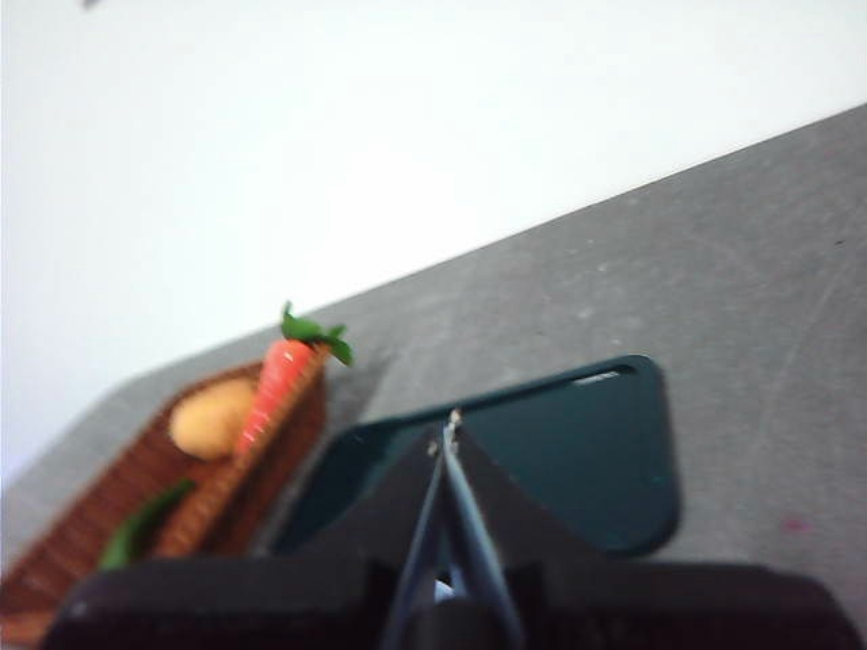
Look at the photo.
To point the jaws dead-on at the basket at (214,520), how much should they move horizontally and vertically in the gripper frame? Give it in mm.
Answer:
Left 143 mm; down 180 mm
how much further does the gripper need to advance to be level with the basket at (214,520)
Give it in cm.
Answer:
20.7 cm
